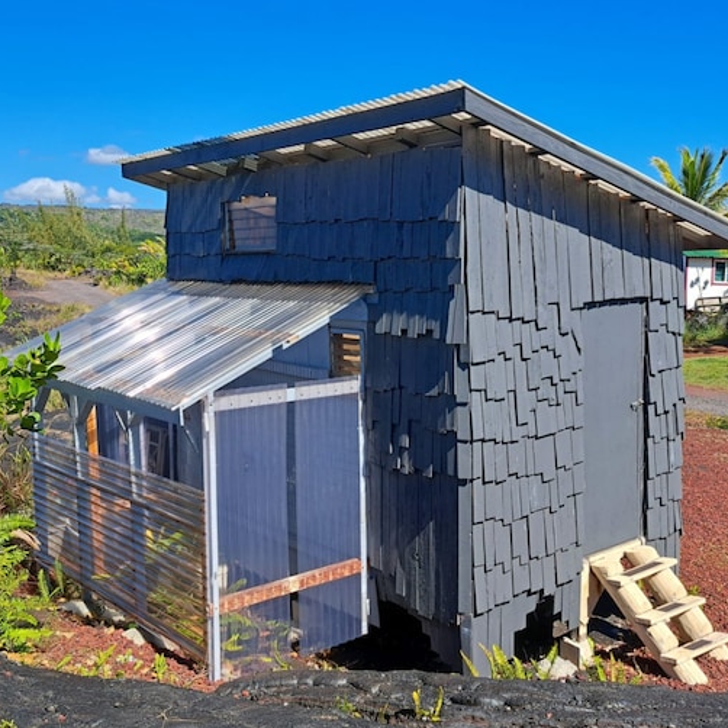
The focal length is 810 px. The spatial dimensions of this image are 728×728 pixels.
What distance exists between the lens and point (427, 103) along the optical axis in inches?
214

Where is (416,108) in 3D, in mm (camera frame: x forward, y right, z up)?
(5493, 362, 1748)

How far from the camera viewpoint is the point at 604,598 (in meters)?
7.63

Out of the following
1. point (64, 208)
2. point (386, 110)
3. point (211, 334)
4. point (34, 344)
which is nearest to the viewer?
point (386, 110)

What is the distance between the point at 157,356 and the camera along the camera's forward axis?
260 inches

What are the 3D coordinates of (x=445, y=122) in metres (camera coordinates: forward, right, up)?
(5.62, 0.57, 1.69)

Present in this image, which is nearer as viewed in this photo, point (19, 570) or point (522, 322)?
point (522, 322)

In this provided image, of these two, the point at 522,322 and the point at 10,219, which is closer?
the point at 522,322

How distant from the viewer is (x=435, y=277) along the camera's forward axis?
5.88 metres

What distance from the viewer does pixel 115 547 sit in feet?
21.6

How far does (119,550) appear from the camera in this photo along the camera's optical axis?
655cm

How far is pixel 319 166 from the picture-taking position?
277 inches

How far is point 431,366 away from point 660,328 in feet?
8.47

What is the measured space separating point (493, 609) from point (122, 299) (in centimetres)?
583

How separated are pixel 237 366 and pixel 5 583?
226 centimetres

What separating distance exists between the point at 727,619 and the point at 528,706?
388 centimetres

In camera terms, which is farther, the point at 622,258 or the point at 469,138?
the point at 622,258

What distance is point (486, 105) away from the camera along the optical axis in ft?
17.4

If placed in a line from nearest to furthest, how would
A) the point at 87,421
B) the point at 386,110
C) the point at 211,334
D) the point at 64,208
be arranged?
the point at 386,110
the point at 211,334
the point at 87,421
the point at 64,208

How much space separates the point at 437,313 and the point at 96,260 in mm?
41269

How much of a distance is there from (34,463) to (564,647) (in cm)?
512

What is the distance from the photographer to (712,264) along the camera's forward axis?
29564mm

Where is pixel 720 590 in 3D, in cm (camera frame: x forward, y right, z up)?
(740, 329, -209)
